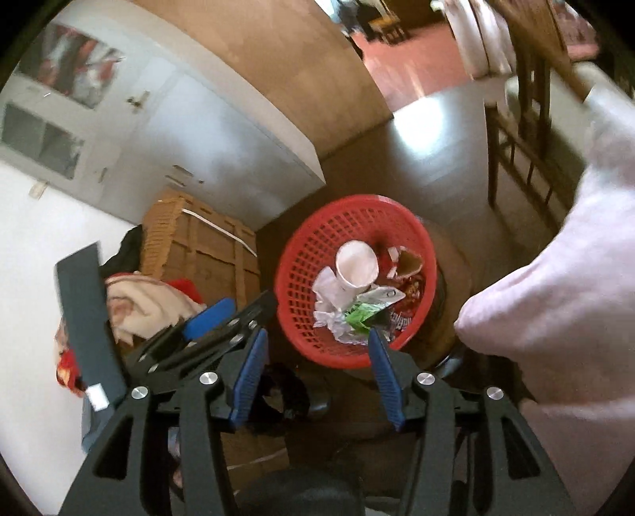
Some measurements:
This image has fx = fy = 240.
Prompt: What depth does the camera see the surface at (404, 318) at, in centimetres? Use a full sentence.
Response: The range from the camera to the surface at (404, 318) is 29.2 centimetres.

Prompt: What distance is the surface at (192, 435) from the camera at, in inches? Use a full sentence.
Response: From where the picture was taken, the surface at (192, 435) is about 1.9 inches away.

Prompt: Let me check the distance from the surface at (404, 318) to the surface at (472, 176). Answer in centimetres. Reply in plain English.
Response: Straight-line distance, the surface at (404, 318) to the surface at (472, 176): 82.4 centimetres.

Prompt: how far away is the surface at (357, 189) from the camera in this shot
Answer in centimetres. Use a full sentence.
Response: The surface at (357, 189) appears at a camera distance of 107.3 centimetres.

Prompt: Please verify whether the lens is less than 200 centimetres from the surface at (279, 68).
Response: yes

